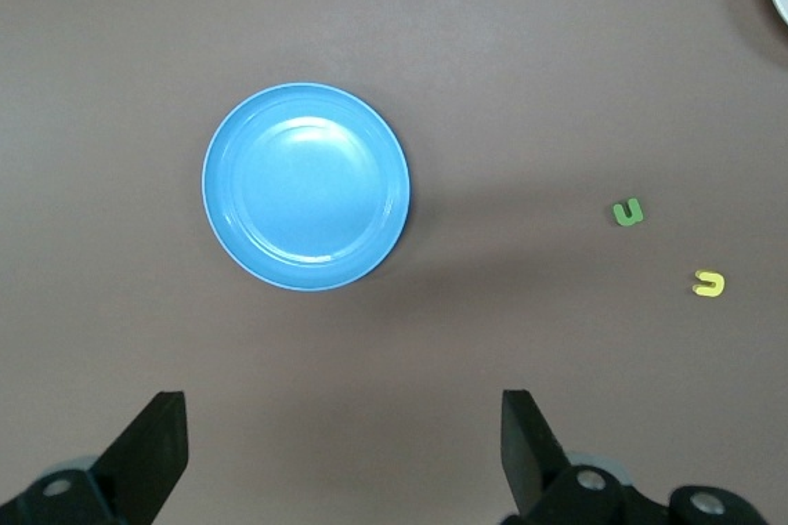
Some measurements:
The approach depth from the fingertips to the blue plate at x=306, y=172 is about 364 millimeters.
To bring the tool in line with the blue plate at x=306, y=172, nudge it left.
